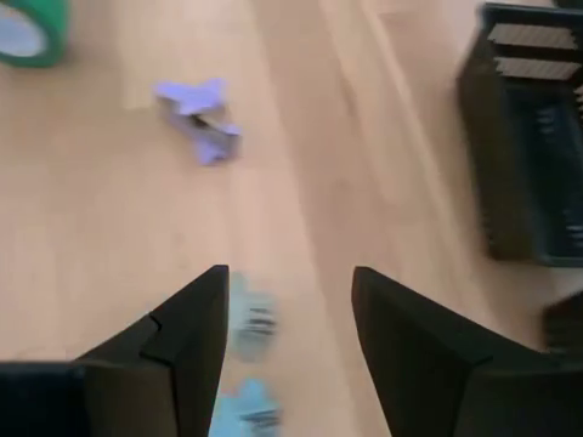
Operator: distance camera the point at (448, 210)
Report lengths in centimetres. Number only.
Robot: 25.2
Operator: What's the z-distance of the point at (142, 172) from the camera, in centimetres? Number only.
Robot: 22.4
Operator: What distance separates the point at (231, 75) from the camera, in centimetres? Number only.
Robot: 25.6
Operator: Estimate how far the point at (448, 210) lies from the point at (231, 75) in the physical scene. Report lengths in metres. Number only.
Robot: 0.163
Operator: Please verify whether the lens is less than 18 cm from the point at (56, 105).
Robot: no
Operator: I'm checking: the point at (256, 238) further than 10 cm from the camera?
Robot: yes
